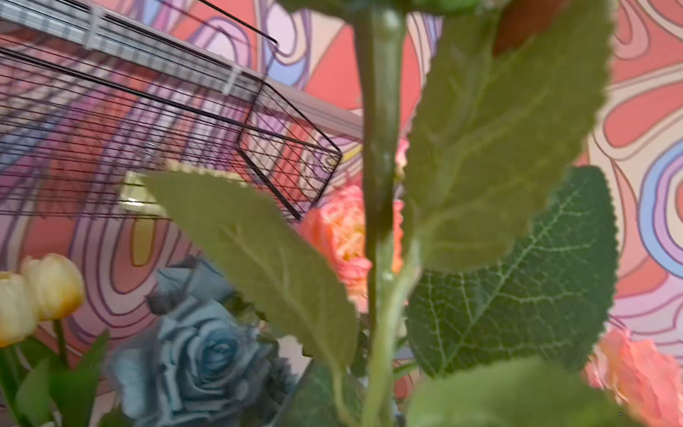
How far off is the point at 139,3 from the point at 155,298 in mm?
274

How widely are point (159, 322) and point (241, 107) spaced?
30.5 centimetres

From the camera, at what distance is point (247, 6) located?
1.492 ft

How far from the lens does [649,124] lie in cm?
55.2

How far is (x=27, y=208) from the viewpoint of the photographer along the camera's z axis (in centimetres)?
41.3

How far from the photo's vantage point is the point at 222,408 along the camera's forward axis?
21.4 centimetres

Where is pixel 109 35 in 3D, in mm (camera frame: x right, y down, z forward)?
(-192, -139, 337)

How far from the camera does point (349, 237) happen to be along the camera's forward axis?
21.2 cm

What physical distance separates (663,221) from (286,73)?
604mm

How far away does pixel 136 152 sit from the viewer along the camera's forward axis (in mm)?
458

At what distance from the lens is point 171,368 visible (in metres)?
0.210

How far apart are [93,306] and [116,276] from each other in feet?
0.152

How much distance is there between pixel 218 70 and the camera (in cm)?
41.6

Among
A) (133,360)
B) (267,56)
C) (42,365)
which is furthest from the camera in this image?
(267,56)

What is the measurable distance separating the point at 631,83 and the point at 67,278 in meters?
0.757

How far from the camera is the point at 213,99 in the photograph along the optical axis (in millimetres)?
460

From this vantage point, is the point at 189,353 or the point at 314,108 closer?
the point at 189,353

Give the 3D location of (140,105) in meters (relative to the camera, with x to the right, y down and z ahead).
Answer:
(-0.217, -0.109, 0.434)

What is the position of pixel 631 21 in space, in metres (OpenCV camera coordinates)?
(0.465, -0.288, 0.570)

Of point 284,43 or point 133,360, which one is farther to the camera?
point 284,43

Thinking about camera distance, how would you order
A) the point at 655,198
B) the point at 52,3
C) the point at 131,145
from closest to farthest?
the point at 52,3 → the point at 131,145 → the point at 655,198

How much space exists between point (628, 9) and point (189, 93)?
669mm

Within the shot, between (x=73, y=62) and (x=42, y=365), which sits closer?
(x=42, y=365)
